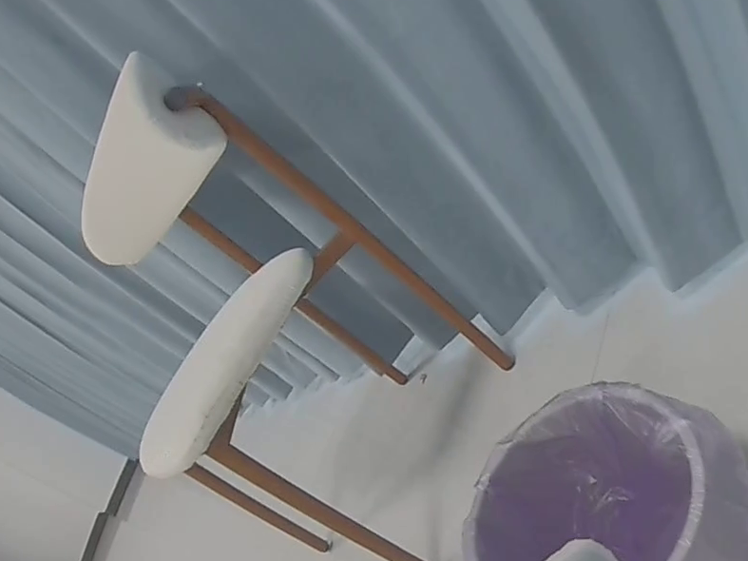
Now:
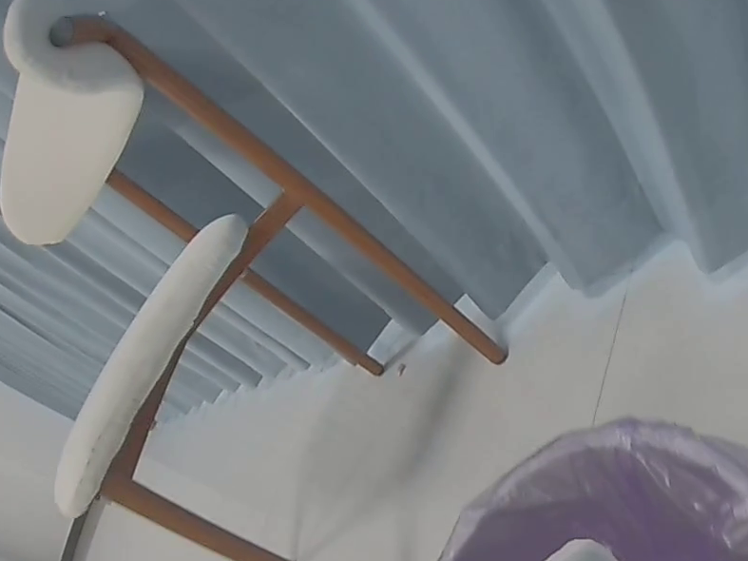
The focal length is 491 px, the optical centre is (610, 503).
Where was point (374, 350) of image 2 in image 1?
[398, 362]
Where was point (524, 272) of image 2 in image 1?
[527, 296]
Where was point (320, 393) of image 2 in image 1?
[349, 400]
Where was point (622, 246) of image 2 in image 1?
[605, 272]
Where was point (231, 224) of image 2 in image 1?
[301, 255]
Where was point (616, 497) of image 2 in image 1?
[594, 435]
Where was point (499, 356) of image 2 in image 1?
[508, 363]
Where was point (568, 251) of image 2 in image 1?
[562, 279]
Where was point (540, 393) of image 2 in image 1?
[542, 390]
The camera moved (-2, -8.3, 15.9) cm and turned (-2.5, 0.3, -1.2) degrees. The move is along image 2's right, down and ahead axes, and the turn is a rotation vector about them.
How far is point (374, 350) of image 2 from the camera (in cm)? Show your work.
Match in image 1: (398, 362)
Lens distortion: too large to triangulate
Depth ≈ 94.8 cm
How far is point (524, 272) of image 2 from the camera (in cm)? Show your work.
Match in image 1: (527, 296)
Lens distortion: too large to triangulate
Depth ≈ 74.2 cm
